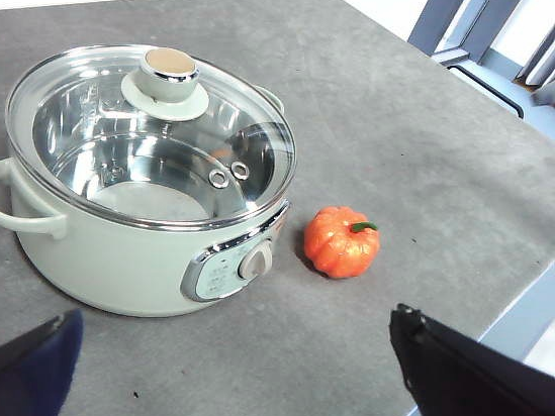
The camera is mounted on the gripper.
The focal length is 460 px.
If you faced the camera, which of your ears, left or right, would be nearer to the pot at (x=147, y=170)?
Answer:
right
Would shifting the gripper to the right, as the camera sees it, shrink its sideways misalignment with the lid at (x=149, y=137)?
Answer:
no
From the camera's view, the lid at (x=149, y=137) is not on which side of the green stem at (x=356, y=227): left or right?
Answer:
right
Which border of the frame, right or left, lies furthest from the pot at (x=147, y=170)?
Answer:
right
